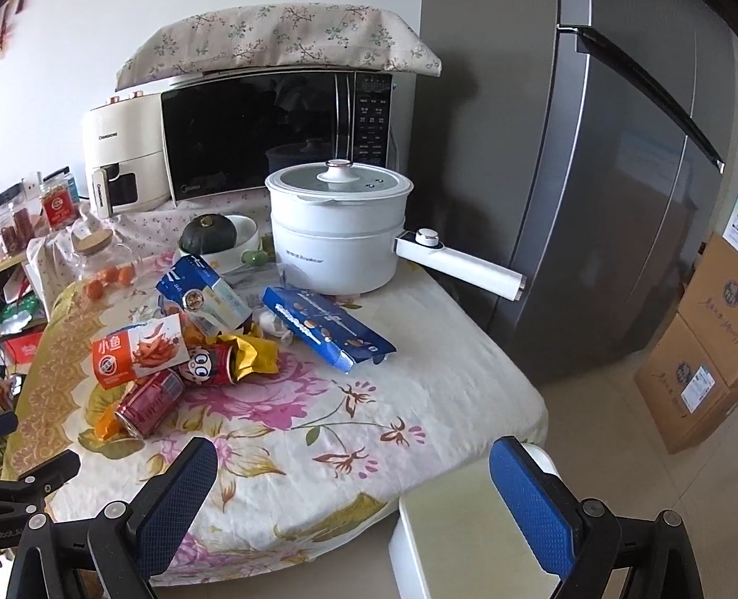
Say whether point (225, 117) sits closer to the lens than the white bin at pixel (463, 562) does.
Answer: no
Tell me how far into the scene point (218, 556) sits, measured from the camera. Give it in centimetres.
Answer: 22.3 cm
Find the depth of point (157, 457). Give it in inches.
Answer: 10.8 in
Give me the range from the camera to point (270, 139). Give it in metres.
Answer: 0.570 m
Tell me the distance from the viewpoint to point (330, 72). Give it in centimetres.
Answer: 50.7 cm
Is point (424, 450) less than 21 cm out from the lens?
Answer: no
